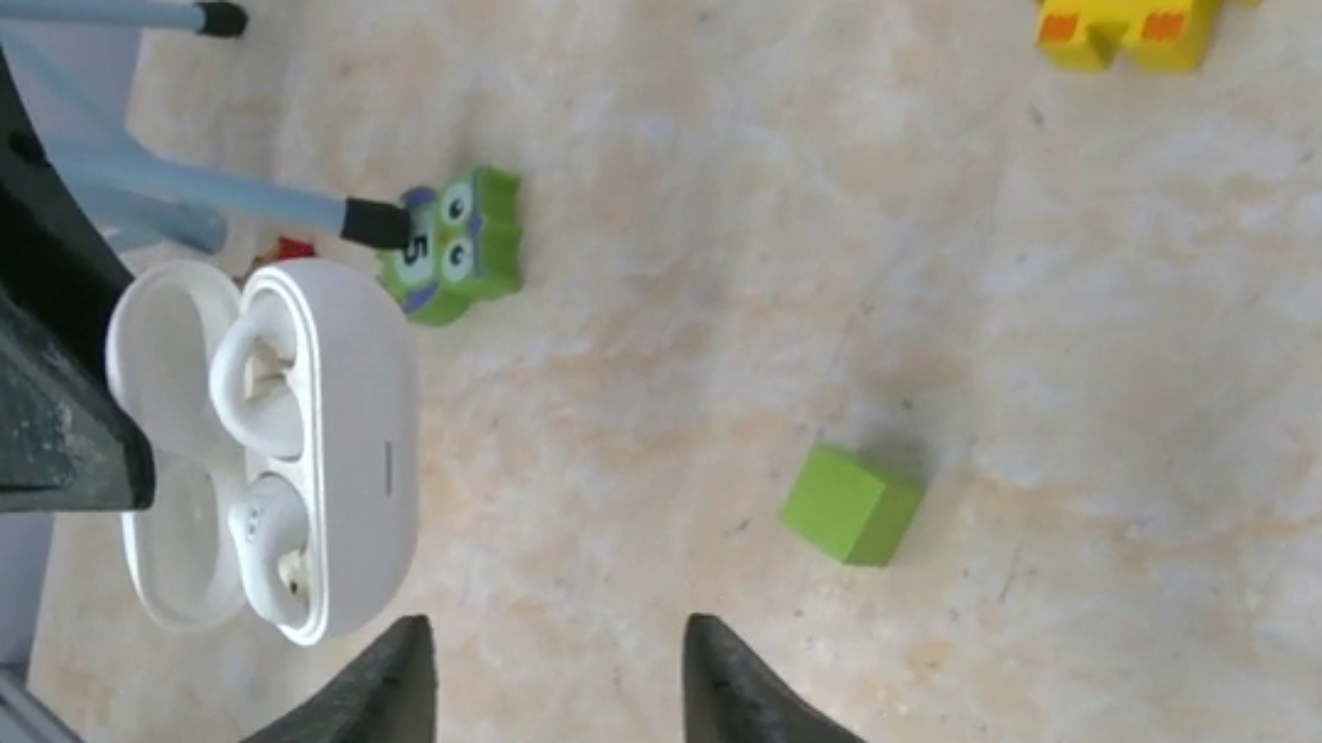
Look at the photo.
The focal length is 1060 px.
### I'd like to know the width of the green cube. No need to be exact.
The green cube has a width of 0.03 m.

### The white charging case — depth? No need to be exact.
From the lens, the white charging case is about 0.18 m away.

